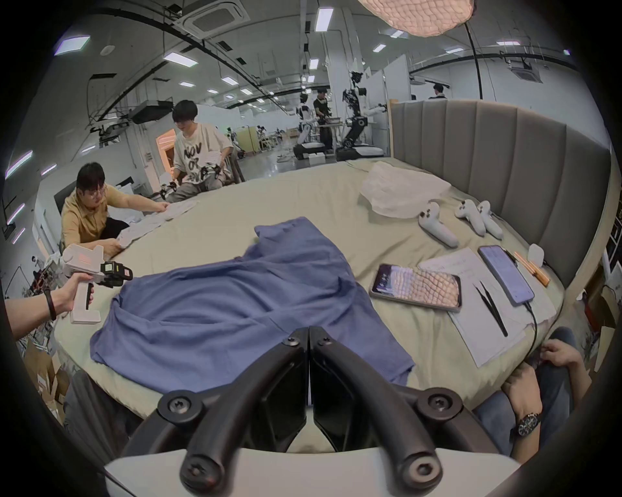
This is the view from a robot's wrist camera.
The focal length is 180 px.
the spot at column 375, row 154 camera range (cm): 229.0
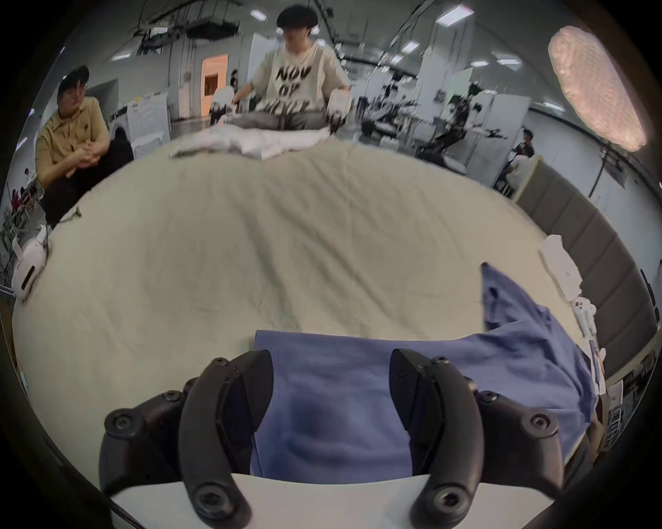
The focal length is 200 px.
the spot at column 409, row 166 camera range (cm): 60.2
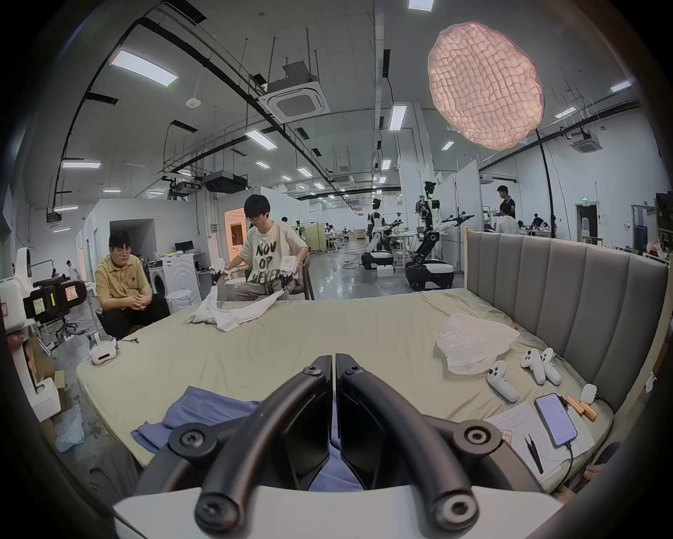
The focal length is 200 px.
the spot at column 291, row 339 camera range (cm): 76.3
